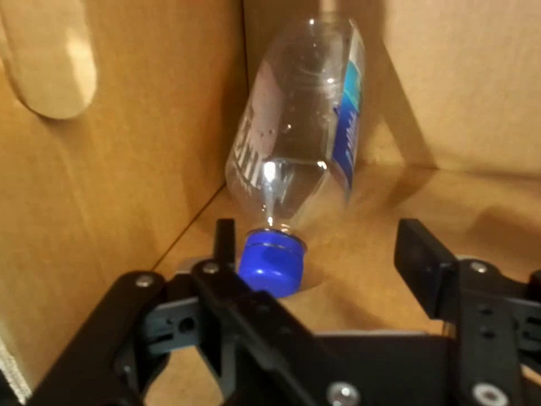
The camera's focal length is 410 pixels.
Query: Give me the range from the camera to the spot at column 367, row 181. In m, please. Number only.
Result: 0.305
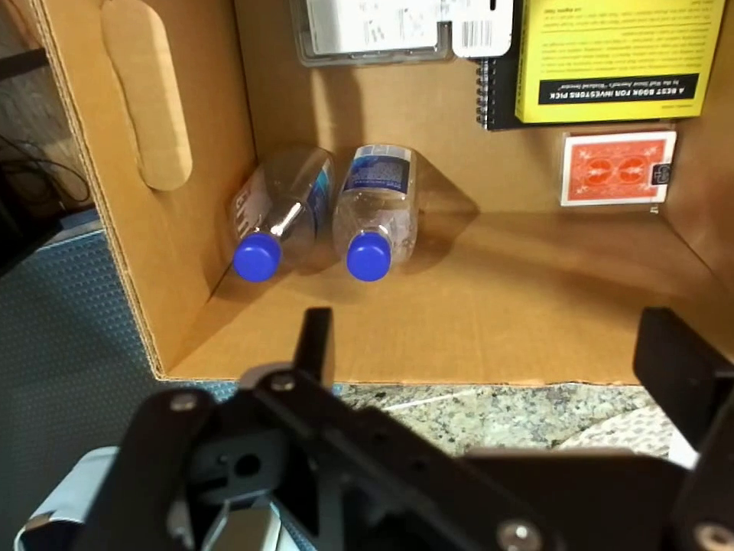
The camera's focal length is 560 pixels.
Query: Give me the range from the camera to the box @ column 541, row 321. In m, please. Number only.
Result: 0.380
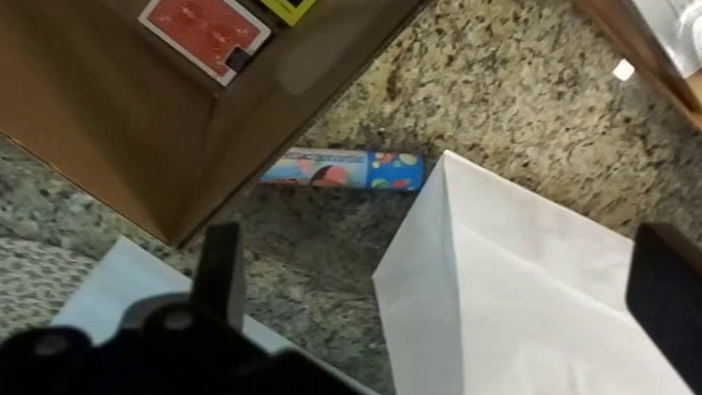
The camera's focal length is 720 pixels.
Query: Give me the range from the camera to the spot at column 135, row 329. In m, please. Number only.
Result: 0.115
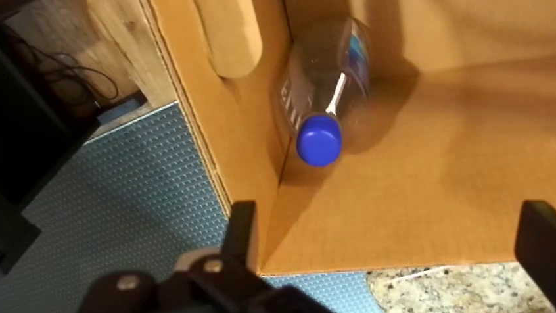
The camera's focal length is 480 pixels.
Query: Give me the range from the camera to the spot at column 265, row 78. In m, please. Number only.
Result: 0.359
